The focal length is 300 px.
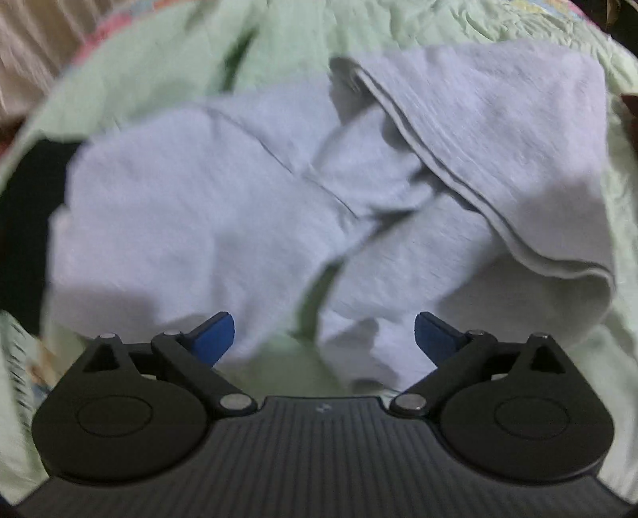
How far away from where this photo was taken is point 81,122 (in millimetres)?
211

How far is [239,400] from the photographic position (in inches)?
2.39

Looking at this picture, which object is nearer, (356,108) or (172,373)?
(172,373)

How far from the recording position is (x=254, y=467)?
4.1 cm

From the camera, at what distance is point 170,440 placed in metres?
0.044

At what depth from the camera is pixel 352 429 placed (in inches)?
2.04

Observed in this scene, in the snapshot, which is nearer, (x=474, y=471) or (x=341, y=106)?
(x=474, y=471)

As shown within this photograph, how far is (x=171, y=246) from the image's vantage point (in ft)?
0.546

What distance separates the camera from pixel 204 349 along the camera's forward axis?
103mm

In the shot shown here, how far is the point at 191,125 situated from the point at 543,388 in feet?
0.727

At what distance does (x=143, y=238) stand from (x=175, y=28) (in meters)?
0.298

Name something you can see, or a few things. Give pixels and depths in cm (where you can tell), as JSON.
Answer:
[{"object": "grey garment", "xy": [359, 191], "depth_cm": 18.7}, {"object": "pale green quilt", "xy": [159, 59]}]

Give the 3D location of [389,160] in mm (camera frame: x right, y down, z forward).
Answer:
(47, -57, 193)

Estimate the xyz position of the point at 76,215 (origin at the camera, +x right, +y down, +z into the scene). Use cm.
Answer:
(-17.3, -2.0, 15.8)

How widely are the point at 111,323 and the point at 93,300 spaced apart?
2.1 cm

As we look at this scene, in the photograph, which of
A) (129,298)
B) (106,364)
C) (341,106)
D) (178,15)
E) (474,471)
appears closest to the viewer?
(474,471)

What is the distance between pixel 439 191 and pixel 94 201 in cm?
23.9

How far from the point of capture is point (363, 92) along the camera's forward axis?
0.219 m
